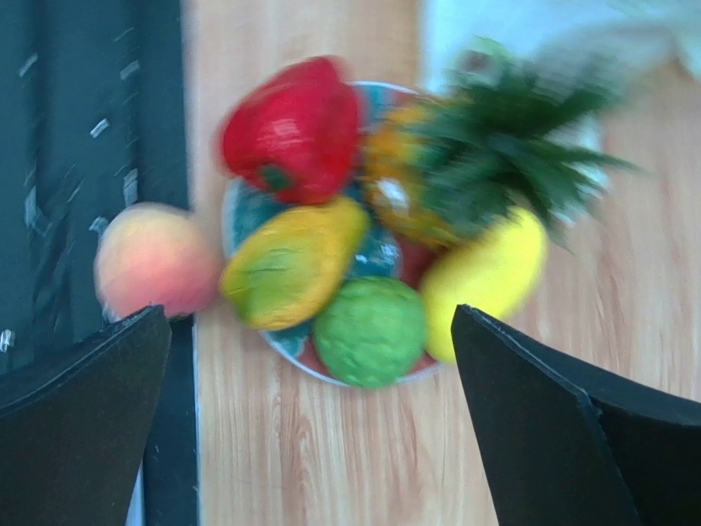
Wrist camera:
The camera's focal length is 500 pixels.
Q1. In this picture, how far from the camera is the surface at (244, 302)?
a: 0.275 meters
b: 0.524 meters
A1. a

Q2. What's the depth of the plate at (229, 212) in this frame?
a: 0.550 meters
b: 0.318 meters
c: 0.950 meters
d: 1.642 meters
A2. b

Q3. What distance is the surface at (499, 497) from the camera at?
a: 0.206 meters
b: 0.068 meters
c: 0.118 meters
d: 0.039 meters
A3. c

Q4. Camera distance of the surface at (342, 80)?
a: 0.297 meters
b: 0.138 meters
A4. a

